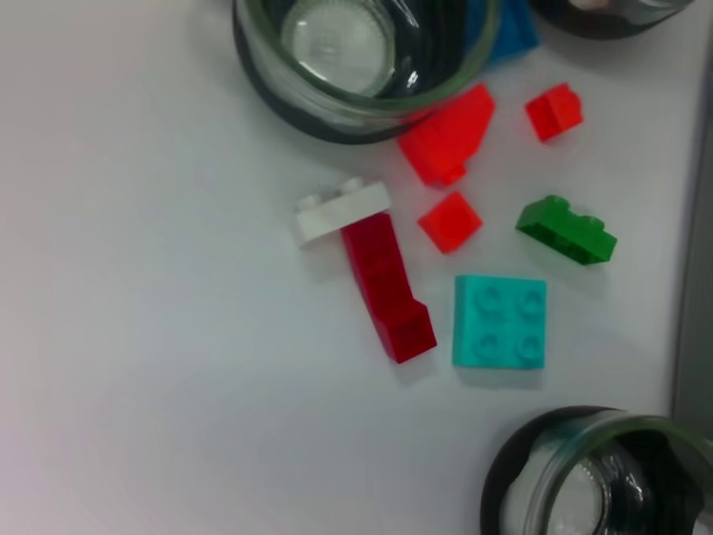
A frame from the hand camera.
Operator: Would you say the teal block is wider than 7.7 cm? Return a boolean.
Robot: False
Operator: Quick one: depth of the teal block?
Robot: About 24.0 cm.
